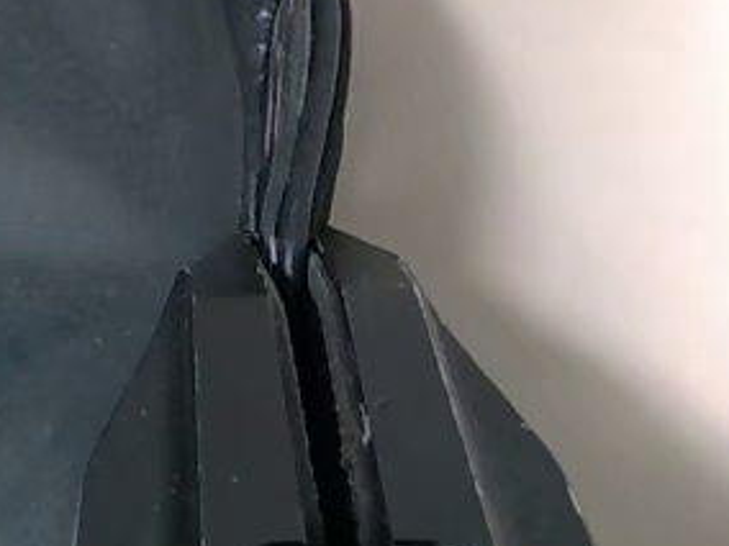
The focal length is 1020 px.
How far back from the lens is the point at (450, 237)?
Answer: Looks like 12.5 centimeters.
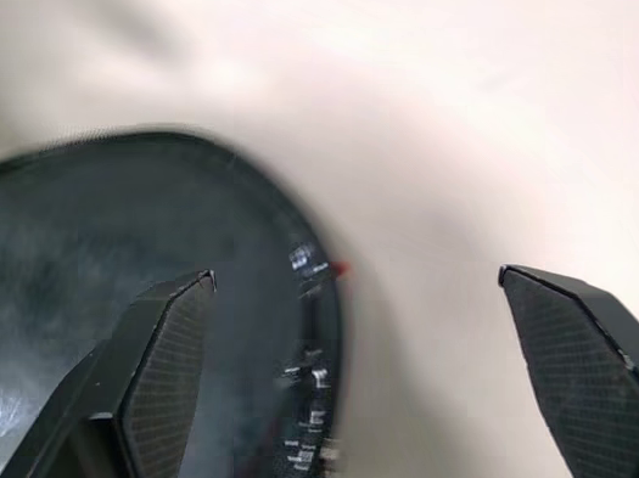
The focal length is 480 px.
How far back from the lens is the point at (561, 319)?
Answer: Looks like 8.1 centimeters.
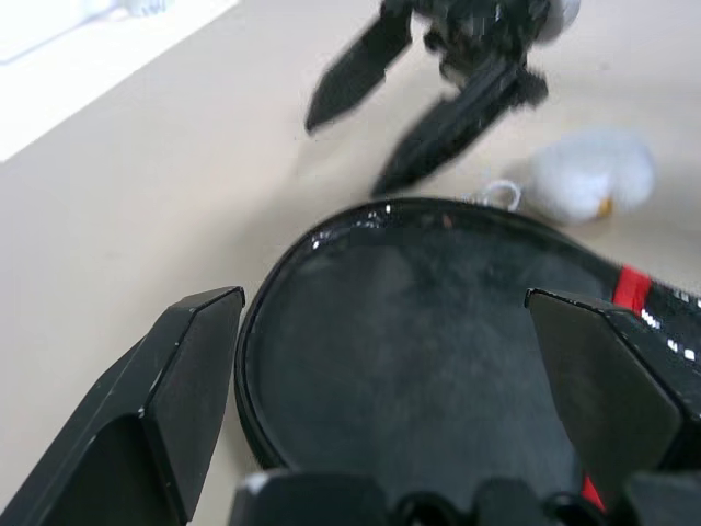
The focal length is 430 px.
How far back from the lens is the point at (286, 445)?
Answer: Looks like 16.6 centimeters.
